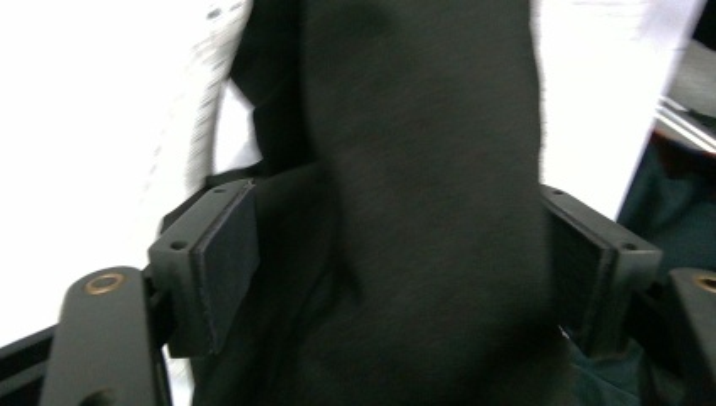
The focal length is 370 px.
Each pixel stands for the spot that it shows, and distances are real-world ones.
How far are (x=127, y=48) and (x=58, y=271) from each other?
0.338ft

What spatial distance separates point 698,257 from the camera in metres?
0.24

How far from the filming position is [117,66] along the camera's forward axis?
0.17 m

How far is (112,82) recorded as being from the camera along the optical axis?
163mm

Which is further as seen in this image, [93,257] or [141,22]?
[141,22]

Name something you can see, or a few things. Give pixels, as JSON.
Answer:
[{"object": "black cloth", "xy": [423, 210]}]

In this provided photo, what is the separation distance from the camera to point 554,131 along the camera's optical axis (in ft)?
0.63

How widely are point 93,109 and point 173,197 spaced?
5.6cm

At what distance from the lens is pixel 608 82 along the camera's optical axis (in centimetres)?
20.9

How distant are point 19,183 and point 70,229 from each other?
0.03 metres

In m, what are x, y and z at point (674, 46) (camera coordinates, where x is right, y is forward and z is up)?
(0.197, 0.227, 0.098)

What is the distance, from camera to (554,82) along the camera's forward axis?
0.661 feet

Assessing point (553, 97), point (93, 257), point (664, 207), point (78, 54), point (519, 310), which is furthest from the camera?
point (664, 207)

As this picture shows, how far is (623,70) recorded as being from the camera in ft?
0.70

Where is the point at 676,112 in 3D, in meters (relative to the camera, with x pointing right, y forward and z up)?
(1.020, 1.166, 0.291)

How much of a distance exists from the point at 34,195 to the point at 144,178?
40 mm

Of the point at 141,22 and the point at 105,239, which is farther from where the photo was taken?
the point at 141,22

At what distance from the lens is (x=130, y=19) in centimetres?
17.4
